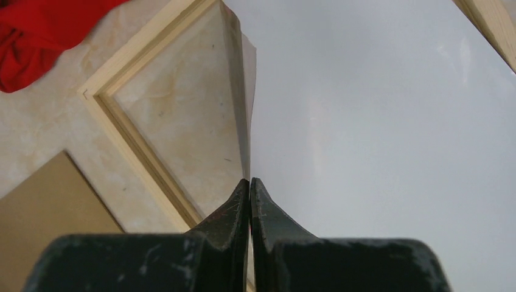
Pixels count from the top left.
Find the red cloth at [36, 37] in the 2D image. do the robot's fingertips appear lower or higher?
Lower.
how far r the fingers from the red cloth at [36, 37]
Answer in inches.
Approximately 9.7 inches.
